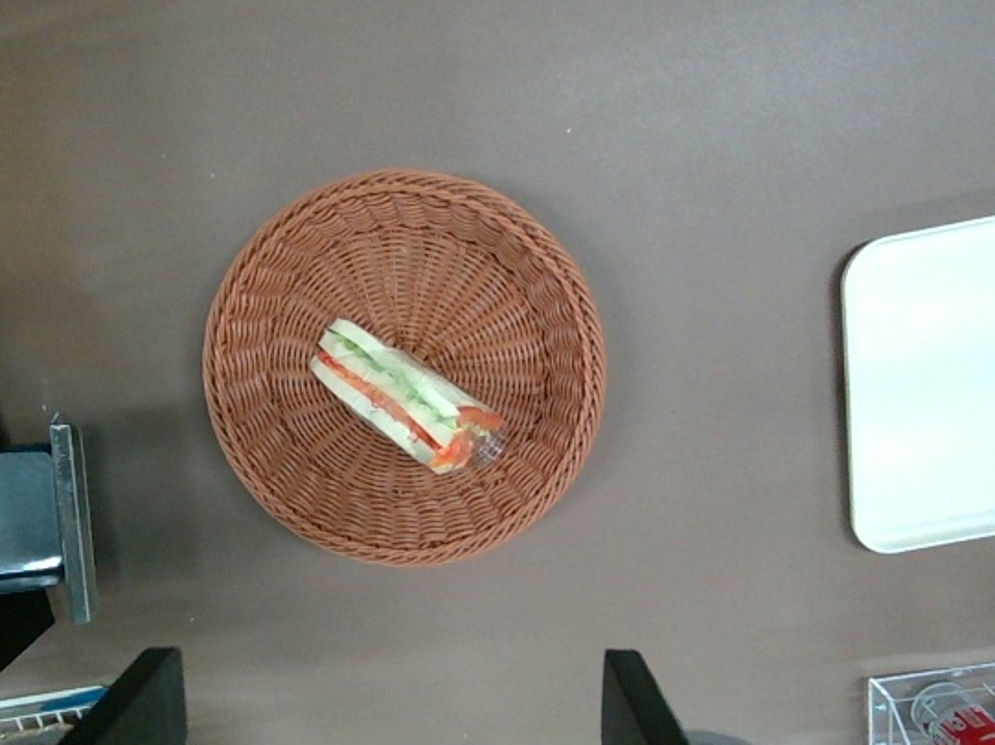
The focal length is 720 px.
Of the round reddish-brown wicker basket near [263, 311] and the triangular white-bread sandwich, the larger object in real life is the round reddish-brown wicker basket.
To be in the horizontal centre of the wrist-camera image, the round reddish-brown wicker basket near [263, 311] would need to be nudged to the right.
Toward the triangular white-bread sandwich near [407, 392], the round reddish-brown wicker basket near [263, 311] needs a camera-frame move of 11 centimetres right, 6 centimetres down and 6 centimetres back.
